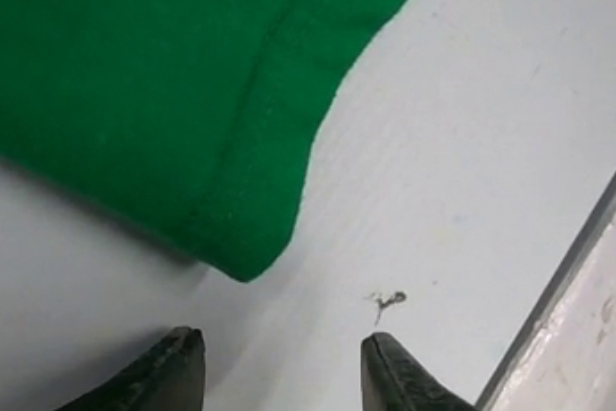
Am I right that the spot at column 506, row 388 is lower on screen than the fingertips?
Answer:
Yes.
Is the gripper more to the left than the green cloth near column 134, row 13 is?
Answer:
No.
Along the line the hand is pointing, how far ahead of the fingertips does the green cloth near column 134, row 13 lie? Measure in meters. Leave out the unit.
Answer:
0.024
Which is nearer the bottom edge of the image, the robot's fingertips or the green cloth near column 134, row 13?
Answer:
The robot's fingertips.
